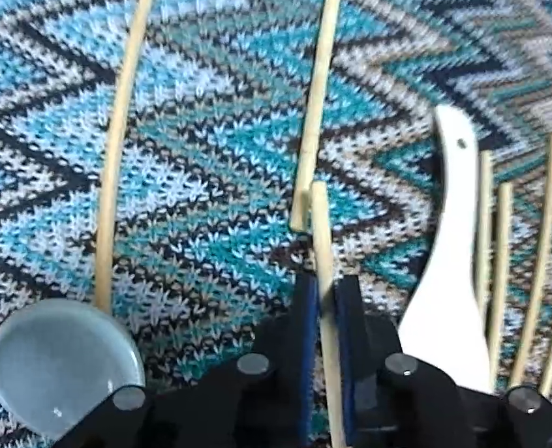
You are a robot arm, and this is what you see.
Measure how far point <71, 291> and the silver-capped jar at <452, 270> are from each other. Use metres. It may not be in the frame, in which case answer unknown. unknown
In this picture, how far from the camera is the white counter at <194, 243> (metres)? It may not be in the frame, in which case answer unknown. unknown
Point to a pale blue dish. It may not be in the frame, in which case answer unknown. <62, 364>
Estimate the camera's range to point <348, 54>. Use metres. 0.149m
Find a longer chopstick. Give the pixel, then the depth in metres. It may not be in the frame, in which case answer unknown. <326, 29>, 0.146m
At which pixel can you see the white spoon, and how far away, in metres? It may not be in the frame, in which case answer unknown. <447, 264>, 0.140m
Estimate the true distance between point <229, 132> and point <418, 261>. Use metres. 0.086m
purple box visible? no
